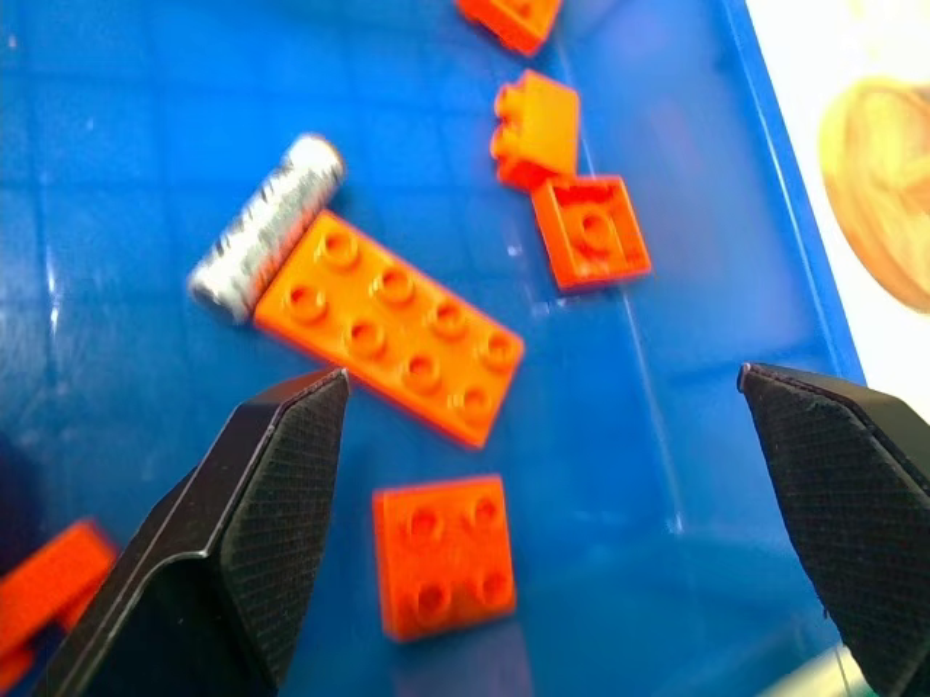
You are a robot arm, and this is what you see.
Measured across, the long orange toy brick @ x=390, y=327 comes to 3.0 cm.
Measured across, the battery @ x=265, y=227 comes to 1.4 cm.
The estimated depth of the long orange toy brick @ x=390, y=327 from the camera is 13.7 cm.
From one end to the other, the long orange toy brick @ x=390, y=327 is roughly 6.3 cm.
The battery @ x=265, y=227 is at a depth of 12.7 cm.
